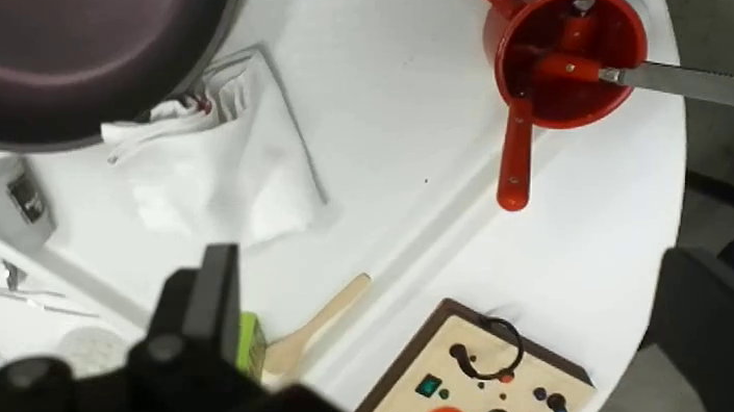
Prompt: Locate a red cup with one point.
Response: (625, 32)

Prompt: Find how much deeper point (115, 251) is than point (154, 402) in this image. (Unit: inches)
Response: 20.5

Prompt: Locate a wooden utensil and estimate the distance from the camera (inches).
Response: (320, 325), 25.3 inches

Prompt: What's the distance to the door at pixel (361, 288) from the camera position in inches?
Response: Can't see any door.

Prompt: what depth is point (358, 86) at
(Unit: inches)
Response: 22.1

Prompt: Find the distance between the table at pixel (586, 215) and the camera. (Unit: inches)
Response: 24.2

